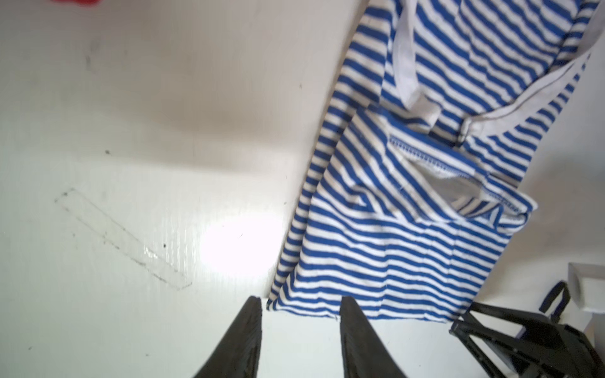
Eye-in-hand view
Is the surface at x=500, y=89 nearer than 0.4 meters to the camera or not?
yes
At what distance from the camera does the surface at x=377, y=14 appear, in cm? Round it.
13 centimeters
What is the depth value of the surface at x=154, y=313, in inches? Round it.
6 inches
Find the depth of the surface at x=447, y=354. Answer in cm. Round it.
30 centimeters
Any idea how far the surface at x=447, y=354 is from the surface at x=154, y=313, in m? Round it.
0.38 meters
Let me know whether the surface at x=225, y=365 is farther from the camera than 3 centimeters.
yes
